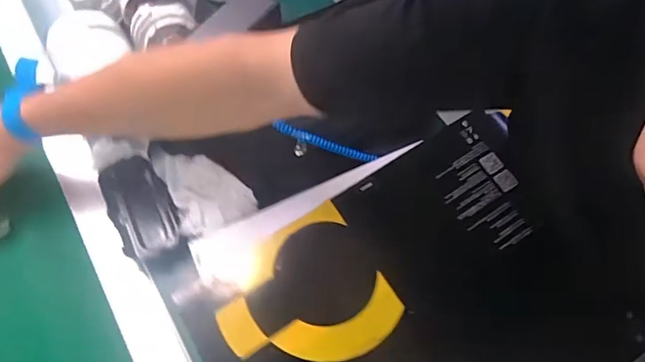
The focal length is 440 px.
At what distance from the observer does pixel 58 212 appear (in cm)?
54.6

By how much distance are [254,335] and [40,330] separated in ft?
0.991

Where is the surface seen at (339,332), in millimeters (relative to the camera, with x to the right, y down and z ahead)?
(15, 133, 387)

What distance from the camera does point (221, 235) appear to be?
42.3cm

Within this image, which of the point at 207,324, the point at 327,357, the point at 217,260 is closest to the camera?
the point at 327,357

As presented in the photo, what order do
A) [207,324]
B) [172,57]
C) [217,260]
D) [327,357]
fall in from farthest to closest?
[207,324] → [217,260] → [327,357] → [172,57]

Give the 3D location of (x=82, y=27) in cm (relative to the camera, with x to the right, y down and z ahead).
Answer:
(-24.5, -15.7, 45.0)

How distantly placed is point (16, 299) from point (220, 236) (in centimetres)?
28.7

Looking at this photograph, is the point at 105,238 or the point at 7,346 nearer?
the point at 105,238

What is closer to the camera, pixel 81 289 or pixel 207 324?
pixel 207 324

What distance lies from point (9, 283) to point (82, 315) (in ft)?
0.293

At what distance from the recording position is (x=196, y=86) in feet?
1.014

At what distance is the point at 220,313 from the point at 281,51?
0.772ft

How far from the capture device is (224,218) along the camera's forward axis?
1.388 ft

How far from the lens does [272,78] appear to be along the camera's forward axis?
30.4 centimetres

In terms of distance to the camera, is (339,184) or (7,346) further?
(7,346)

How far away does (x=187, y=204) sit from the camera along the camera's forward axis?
0.421 m

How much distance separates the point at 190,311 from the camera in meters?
0.466

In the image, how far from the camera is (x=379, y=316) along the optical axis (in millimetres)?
394

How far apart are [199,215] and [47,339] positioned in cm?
27.0

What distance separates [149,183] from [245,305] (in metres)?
0.165

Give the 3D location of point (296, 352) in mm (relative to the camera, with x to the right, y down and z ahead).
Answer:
(-22, 148, 379)

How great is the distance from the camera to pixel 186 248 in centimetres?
42.3
